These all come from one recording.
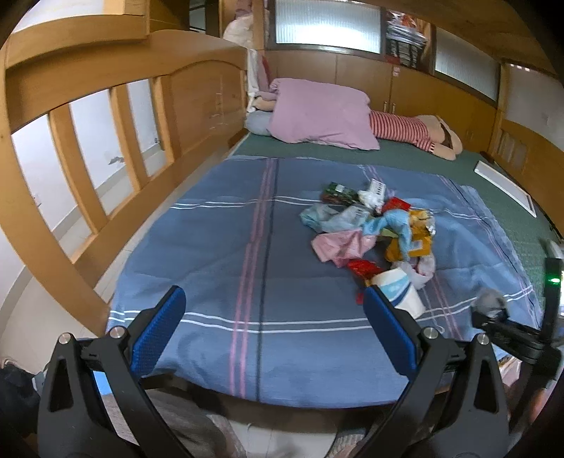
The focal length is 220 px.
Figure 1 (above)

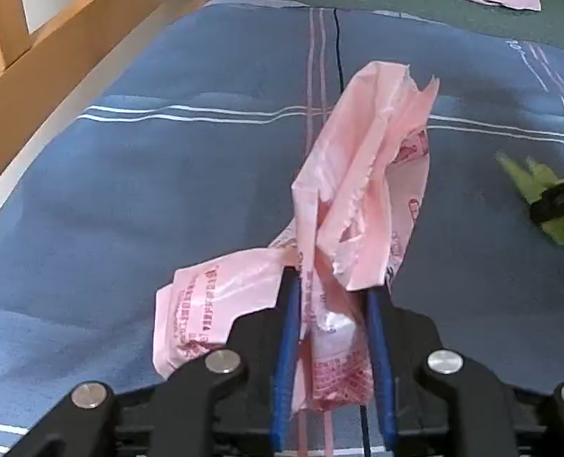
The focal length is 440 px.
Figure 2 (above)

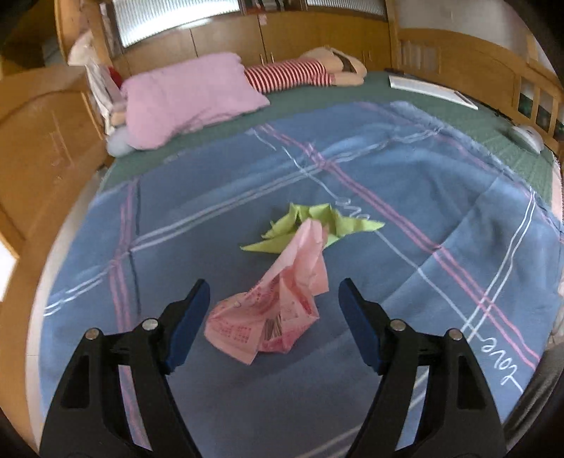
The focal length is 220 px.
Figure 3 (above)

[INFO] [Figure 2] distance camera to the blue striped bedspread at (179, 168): 35 cm
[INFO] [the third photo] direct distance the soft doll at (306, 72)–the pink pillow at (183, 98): 56 cm
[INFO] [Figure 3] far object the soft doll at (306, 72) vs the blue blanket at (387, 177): the soft doll
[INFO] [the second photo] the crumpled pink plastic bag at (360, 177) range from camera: 13 cm
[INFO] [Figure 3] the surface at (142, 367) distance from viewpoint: 5 cm
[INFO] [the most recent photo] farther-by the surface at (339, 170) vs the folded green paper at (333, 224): 12 cm
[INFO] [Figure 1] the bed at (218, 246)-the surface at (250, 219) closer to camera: the bed at (218, 246)
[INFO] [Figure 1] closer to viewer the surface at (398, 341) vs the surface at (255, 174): the surface at (398, 341)
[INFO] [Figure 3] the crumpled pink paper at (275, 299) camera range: 15 cm
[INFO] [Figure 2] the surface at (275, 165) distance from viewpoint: 36 cm
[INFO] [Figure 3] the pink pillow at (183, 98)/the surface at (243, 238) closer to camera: the surface at (243, 238)
